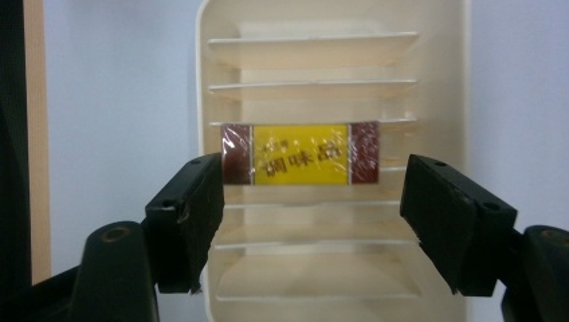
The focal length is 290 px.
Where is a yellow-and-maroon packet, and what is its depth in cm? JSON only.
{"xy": [302, 153], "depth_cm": 10.9}
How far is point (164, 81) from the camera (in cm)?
23.5
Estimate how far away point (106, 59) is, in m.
0.234
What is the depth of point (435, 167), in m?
0.088
